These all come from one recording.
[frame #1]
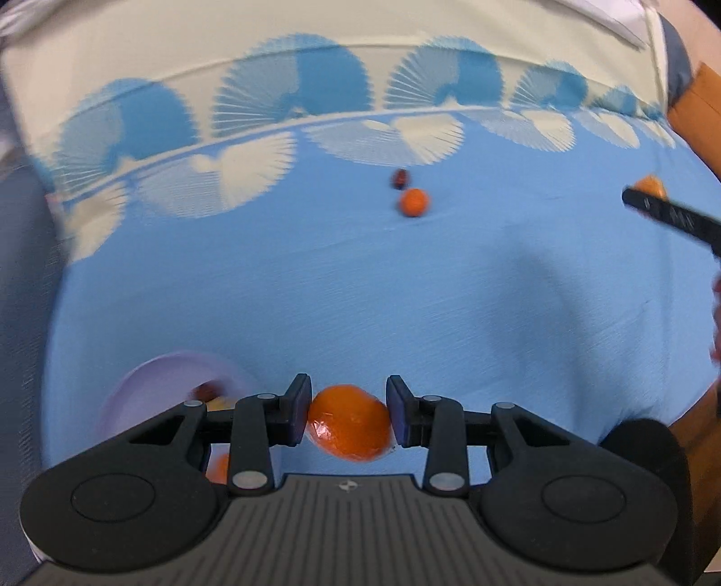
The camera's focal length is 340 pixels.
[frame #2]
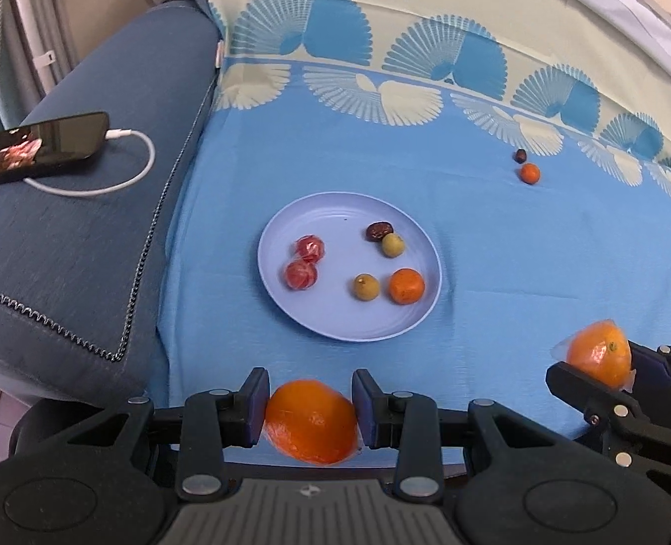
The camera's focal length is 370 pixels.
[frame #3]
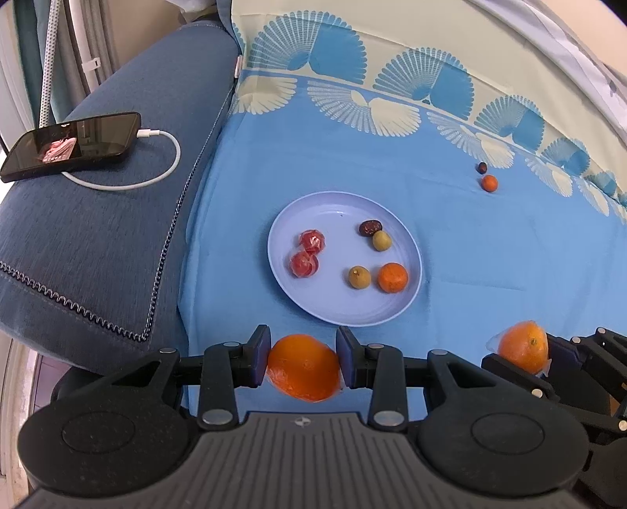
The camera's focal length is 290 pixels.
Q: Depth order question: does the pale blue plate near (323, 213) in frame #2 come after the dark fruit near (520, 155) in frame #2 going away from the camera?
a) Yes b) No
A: b
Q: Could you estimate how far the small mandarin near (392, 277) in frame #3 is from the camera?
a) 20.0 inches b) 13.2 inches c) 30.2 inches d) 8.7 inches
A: b
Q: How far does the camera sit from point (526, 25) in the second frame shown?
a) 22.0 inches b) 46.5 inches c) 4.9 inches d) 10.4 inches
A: a
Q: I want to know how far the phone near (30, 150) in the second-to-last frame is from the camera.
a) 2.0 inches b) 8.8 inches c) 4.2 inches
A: b
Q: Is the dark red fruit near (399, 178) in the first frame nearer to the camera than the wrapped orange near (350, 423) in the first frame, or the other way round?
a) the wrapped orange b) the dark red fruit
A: a
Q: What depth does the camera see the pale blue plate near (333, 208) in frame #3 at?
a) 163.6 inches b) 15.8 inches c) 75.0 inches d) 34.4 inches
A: b
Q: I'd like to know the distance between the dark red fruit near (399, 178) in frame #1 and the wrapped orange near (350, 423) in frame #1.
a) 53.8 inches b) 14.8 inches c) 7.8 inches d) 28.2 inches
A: b
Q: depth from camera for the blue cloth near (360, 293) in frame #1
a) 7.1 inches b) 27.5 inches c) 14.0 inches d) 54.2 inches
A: c
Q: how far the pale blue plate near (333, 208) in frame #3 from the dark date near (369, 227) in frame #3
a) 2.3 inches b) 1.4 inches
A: a
